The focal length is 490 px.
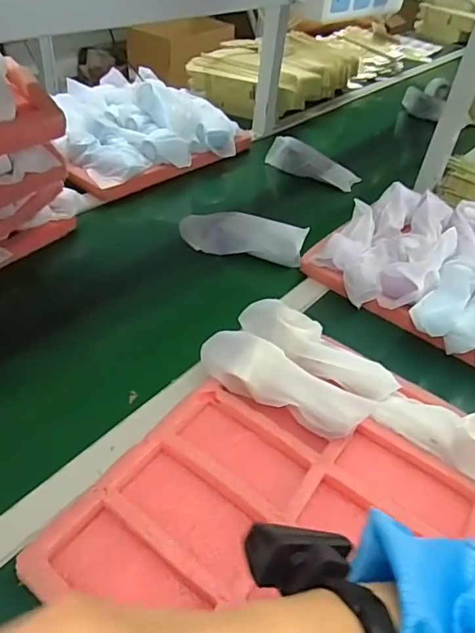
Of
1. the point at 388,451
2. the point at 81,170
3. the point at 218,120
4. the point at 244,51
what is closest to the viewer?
the point at 388,451

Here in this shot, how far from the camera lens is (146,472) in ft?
1.66

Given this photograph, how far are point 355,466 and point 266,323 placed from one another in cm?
20.0

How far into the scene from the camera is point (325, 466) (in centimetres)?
51.1

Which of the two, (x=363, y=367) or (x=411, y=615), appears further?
(x=363, y=367)

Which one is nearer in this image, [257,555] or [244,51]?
[257,555]

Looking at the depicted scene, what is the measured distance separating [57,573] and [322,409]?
0.961 ft

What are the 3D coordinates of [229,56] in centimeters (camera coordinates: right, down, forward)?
(-2.1, -72.6, 135.6)

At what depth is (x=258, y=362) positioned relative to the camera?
1.786 feet

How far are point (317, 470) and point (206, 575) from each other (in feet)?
0.50

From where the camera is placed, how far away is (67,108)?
108.0 cm

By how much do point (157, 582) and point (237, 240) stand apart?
536mm

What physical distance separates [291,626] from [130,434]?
1.228 ft

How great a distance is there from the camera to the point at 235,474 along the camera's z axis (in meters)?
0.50

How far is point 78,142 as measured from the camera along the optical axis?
961mm

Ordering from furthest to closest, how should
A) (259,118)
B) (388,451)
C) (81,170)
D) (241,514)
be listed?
1. (259,118)
2. (81,170)
3. (388,451)
4. (241,514)

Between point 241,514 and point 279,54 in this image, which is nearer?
point 241,514

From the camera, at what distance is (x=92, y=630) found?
16.5 centimetres

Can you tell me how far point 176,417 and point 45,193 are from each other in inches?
16.86

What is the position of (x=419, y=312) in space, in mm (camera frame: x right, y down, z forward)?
(249, -5, 667)

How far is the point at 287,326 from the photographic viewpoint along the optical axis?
598 mm

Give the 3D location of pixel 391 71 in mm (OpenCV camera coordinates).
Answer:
(548, -874, 1737)

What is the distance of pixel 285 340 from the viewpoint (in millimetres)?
600
